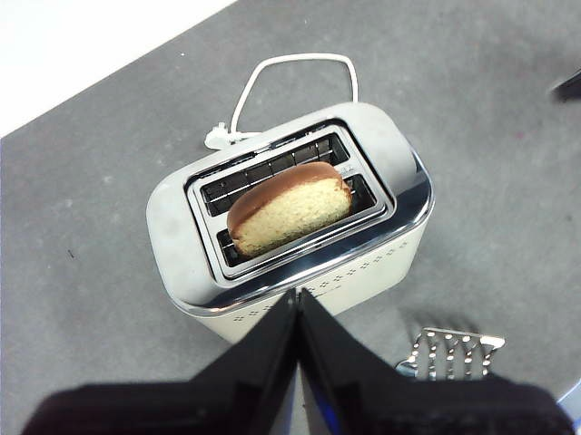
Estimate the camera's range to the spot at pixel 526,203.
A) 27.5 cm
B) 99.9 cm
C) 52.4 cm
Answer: C
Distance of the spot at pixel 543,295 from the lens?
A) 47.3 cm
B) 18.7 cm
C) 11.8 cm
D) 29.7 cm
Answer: A
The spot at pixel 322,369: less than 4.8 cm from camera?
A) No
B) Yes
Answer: A
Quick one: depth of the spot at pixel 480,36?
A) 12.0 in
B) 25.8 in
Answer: B
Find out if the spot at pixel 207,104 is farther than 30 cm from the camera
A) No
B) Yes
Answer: B
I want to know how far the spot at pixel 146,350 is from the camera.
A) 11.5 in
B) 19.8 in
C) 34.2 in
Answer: B
